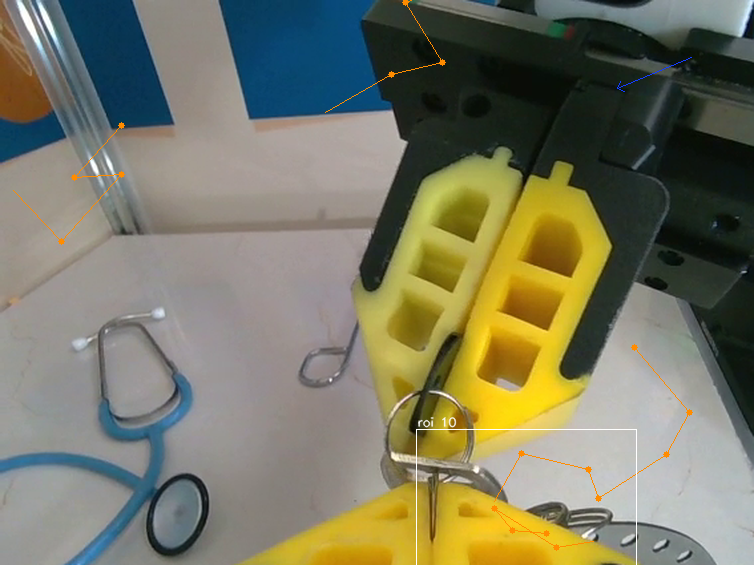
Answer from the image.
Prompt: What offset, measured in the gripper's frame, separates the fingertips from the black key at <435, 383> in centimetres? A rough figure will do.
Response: 0 centimeters to the right, 2 centimeters up and 2 centimeters forward in the gripper frame.

